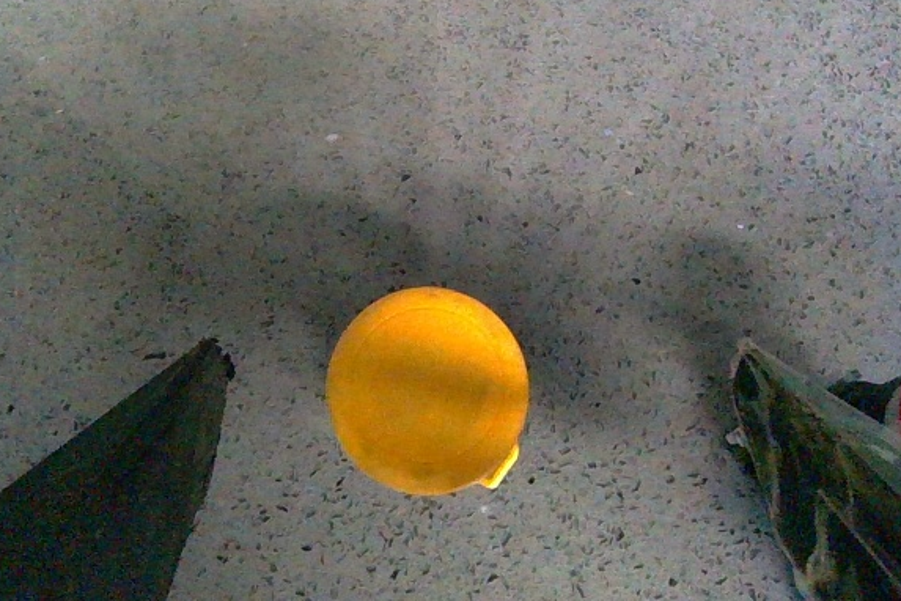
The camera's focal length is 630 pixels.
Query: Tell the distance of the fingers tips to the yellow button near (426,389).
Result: 12 mm
